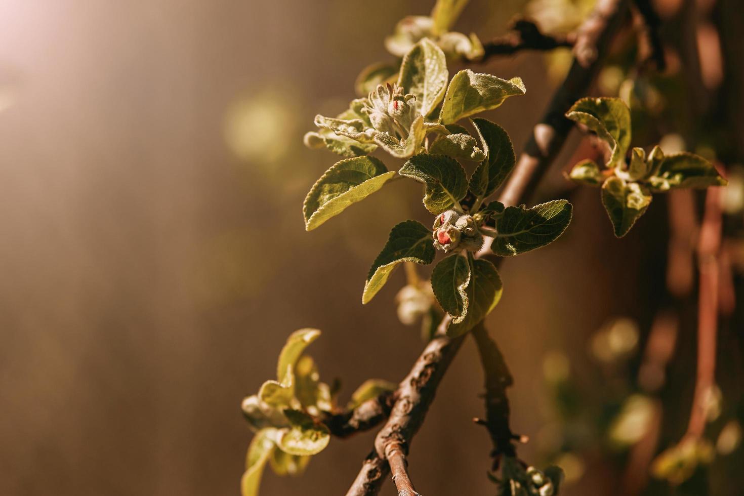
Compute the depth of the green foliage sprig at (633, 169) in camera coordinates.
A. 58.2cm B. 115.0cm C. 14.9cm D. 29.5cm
D. 29.5cm
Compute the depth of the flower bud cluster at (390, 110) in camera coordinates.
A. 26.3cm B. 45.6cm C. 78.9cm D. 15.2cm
A. 26.3cm
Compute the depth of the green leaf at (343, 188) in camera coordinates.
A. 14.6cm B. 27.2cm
B. 27.2cm
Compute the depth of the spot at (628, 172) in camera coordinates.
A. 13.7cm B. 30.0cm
B. 30.0cm
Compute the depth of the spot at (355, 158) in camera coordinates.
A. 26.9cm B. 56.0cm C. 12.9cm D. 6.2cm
A. 26.9cm
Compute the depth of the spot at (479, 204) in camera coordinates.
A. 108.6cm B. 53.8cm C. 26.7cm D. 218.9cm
C. 26.7cm
